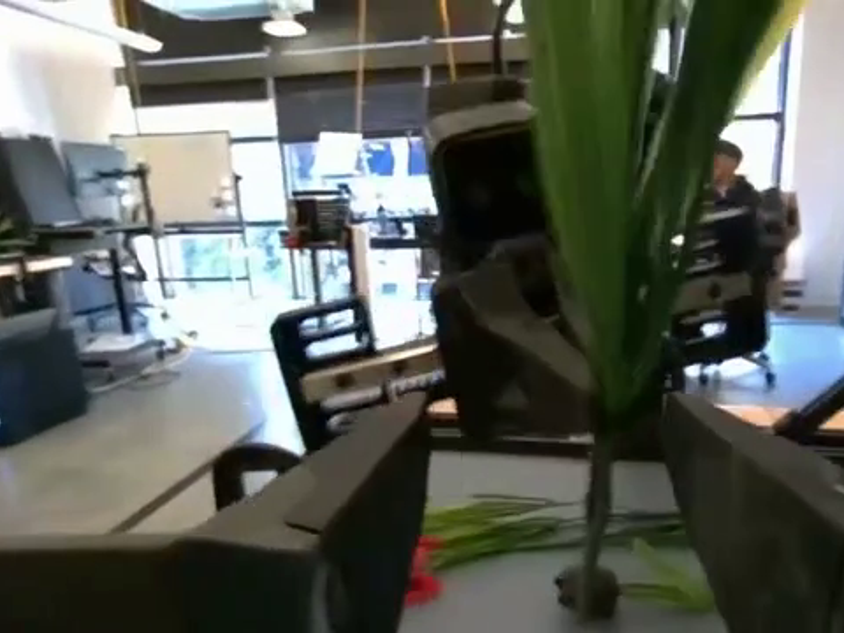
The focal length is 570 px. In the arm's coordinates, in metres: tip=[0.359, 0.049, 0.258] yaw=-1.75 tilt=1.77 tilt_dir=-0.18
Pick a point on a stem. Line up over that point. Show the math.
Stem: at (603, 299)
Where the gripper would land: (547, 421)
Gap right in the image ≈ 0.012 m
Gap up in the image ≈ 0.010 m
Image right, in the arm's axes = (cos(yaw), sin(yaw)) = (cos(-1.75), sin(-1.75)) = (-0.178, -0.984)
Image up, in the arm's axes = (-sin(yaw), cos(yaw)) = (0.984, -0.178)
Move = gap right × image right + gap up × image up = 0.012 × (-0.178, -0.984) + 0.010 × (0.984, -0.178) = (0.008, -0.014) m
Target = tip + move = (0.359, 0.049) + (0.008, -0.014) = (0.367, 0.035) m
Length of the move = √(0.008² + (-0.014)²) = 0.016 m
Lined up before the move (within 0.02 m)? 0.016 < 0.02, so yes
